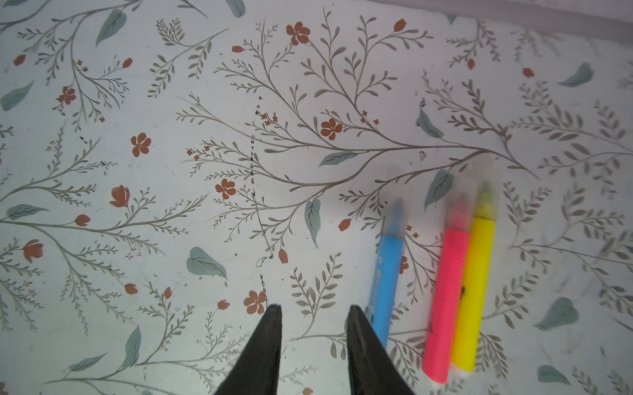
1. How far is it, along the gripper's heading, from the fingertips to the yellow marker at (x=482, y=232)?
The axial distance from the jaws to the yellow marker at (x=482, y=232) is 59 millimeters.
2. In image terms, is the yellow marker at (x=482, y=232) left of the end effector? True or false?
false
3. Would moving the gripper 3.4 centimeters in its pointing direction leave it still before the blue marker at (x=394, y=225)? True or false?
true
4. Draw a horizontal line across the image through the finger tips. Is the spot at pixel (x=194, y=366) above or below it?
In the image, the spot at pixel (x=194, y=366) is below the finger tips.
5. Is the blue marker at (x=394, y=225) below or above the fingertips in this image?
The blue marker at (x=394, y=225) appears above the fingertips in the image.
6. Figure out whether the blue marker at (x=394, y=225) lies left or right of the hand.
To reach the blue marker at (x=394, y=225), the hand has to go right.
